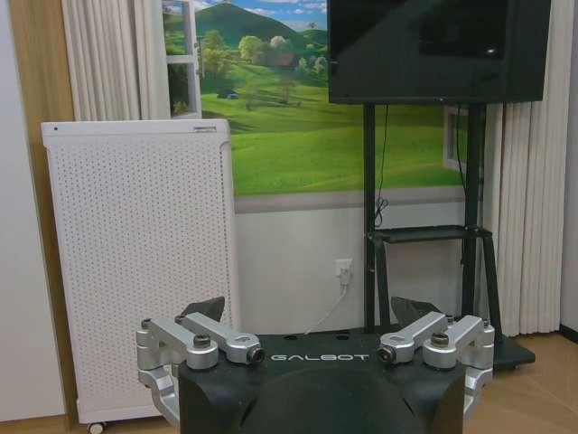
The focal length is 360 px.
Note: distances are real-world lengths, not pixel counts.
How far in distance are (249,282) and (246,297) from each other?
0.243 feet

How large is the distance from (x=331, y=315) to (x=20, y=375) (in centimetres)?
129.8

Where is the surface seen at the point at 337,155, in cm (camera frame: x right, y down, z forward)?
(23.2, -31.8, 171.7)

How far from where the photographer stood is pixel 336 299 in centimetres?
182.4

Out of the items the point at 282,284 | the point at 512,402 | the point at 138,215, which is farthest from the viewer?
the point at 282,284

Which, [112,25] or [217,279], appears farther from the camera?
[112,25]

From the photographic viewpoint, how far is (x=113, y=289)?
1.16 meters

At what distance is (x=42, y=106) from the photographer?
1194mm

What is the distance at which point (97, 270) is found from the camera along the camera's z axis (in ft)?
3.77

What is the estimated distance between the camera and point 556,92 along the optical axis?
1637 millimetres

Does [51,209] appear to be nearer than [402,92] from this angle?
Yes

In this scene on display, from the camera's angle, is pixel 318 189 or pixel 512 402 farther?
pixel 318 189

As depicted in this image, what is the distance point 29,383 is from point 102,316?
360 mm

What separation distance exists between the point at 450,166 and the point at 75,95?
5.640 ft

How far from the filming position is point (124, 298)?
1.17 metres

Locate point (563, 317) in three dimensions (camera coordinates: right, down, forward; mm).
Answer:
(1400, 490, 1797)

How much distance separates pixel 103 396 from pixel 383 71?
1593mm

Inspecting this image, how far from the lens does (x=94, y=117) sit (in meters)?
1.43

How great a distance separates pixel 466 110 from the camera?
5.655ft

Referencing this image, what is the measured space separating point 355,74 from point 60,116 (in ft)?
3.71

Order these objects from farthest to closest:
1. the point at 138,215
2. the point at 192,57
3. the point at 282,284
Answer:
the point at 282,284, the point at 192,57, the point at 138,215

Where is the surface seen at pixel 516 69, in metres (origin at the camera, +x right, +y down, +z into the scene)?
(0.973, -0.655, 1.508)

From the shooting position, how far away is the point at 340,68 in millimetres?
1398
